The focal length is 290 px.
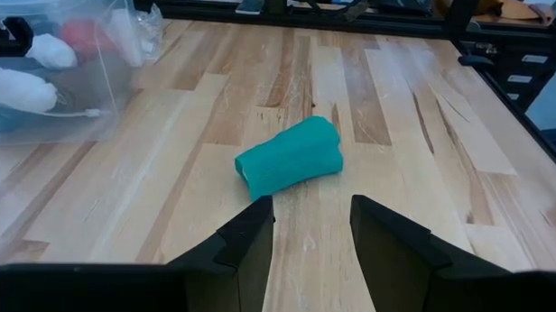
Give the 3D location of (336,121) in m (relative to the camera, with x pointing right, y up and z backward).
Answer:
(0.080, 0.048, -0.402)

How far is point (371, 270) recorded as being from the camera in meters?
0.085

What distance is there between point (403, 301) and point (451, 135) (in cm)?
38.7

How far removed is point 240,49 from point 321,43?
171mm

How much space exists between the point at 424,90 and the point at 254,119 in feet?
0.957

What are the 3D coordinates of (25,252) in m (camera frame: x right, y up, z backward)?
(-0.212, -0.081, -0.241)

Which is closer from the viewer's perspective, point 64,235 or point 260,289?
point 260,289

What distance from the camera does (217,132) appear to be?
373 millimetres

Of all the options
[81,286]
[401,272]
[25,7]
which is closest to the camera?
[81,286]

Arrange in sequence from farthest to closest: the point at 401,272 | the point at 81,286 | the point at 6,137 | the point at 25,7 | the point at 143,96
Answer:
the point at 143,96 > the point at 6,137 > the point at 25,7 > the point at 401,272 > the point at 81,286

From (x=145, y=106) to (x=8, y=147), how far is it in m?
0.159

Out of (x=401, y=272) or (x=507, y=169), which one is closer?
(x=401, y=272)

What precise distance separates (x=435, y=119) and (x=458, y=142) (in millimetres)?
53

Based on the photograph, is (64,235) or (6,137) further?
(6,137)

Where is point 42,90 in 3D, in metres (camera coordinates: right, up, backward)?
(-0.263, 0.073, -0.324)

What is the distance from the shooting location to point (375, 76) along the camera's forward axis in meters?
0.511

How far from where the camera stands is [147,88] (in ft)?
1.459

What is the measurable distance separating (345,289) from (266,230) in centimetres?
17.5

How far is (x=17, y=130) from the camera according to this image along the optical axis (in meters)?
0.333

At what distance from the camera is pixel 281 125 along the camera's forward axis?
1.277 feet

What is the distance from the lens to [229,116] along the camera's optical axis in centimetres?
40.0

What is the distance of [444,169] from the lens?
340 millimetres

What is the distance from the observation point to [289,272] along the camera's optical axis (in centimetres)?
23.9
